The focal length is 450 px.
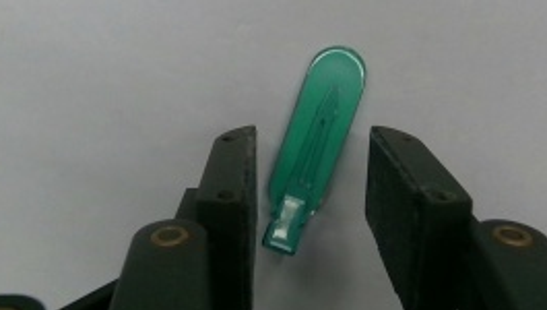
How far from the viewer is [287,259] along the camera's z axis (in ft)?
0.400

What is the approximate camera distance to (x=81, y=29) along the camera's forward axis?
0.383 ft

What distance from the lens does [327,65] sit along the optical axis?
4.54 inches

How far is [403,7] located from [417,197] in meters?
0.064

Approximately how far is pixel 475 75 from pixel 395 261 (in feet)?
0.204

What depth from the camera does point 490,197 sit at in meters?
0.121

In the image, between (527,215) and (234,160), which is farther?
(527,215)

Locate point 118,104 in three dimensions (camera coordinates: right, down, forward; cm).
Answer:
(-4.1, -1.3, 11.8)

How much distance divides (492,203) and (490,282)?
6.5 centimetres

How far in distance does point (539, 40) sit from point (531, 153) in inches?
1.19

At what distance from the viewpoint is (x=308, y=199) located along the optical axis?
0.117 meters

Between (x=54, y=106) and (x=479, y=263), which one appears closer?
(x=479, y=263)

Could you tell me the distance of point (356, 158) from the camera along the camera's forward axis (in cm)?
12.0

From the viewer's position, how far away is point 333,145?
11.6cm

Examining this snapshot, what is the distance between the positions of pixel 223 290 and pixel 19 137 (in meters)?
0.078

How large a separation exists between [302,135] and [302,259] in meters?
0.034

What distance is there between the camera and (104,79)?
0.386 ft

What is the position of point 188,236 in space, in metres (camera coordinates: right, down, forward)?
(-0.013, 0.012, 0.069)

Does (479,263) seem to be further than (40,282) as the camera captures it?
No

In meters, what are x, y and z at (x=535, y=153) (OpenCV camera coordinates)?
(0.071, 0.000, 0.120)

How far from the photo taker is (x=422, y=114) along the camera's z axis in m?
0.119
